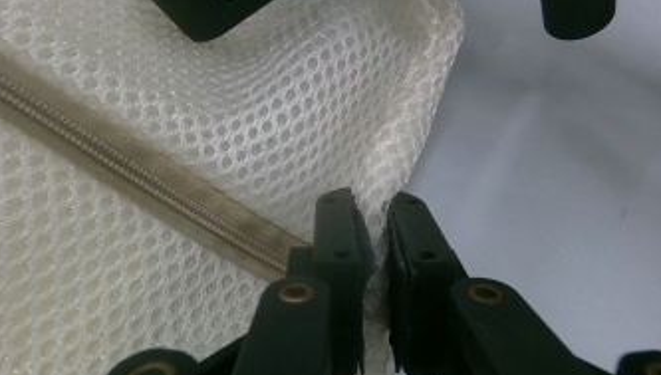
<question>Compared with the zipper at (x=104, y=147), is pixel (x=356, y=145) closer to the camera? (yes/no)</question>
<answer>No.</answer>
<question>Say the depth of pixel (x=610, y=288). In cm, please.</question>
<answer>Approx. 16.6 cm.</answer>
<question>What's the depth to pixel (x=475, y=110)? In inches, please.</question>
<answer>Approx. 7.2 in.</answer>
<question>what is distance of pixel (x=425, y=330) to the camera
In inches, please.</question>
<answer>Approx. 3.1 in.</answer>
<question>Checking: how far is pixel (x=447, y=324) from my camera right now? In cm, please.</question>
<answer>Approx. 7.6 cm.</answer>
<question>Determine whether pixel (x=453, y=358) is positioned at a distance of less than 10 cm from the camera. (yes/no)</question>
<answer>Yes.</answer>
